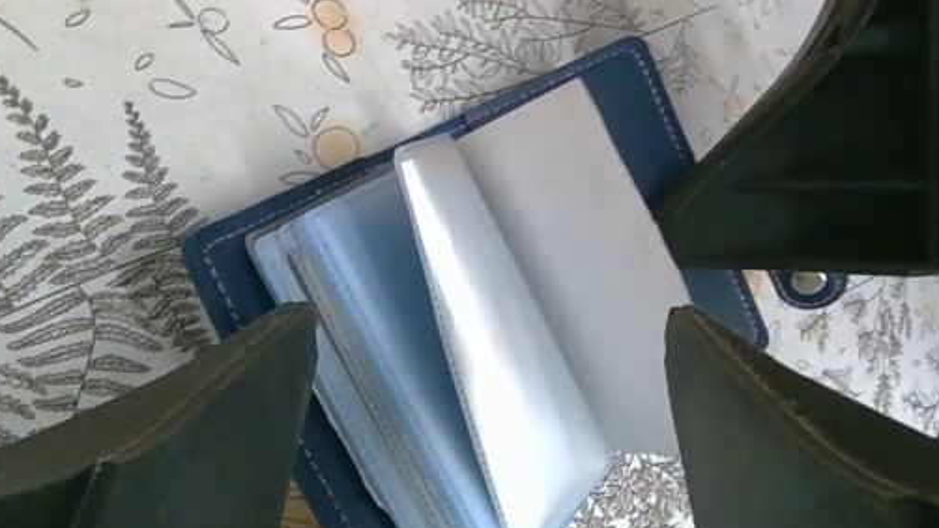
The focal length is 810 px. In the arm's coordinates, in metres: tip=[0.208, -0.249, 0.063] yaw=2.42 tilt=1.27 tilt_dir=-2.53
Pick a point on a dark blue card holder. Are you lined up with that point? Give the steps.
Dark blue card holder: pixel (618, 70)
Where the gripper would land if it went straight down: (454, 328)
Gap right in the image ~ 0.060 m
Gap up in the image ~ 0.081 m
Image right, in the arm's axes = (cos(yaw), sin(yaw)) = (cos(2.42), sin(2.42)) = (-0.751, 0.661)
Image up, in the arm's axes = (-sin(yaw), cos(yaw)) = (-0.661, -0.751)
Move = gap right * image right + gap up * image up = 0.060 * (-0.751, 0.661) + 0.081 * (-0.661, -0.751) = (-0.099, -0.021) m
Goal = tip + move = (0.208, -0.249) + (-0.099, -0.021) = (0.109, -0.270) m
Length of the move = sqrt((-0.099)**2 + (-0.021)**2) = 0.101 m
Lined up (within 0.02 m)? 0.101 >= 0.02, so no
